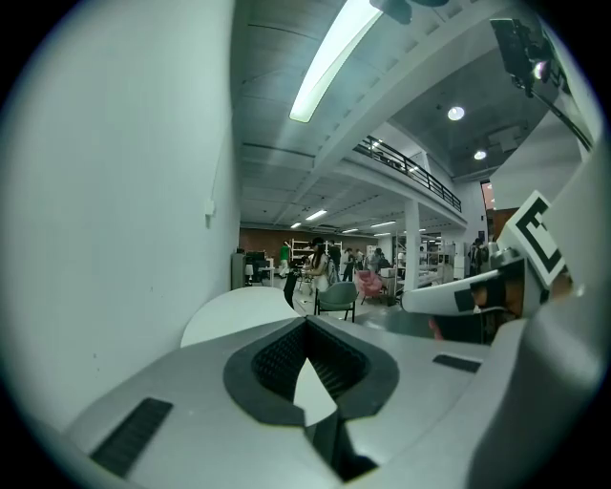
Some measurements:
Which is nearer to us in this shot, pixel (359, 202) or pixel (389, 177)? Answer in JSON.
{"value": "pixel (389, 177)"}
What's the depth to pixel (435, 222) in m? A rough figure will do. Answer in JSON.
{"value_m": 4.9}
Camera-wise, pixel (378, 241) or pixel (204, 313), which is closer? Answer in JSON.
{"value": "pixel (204, 313)"}
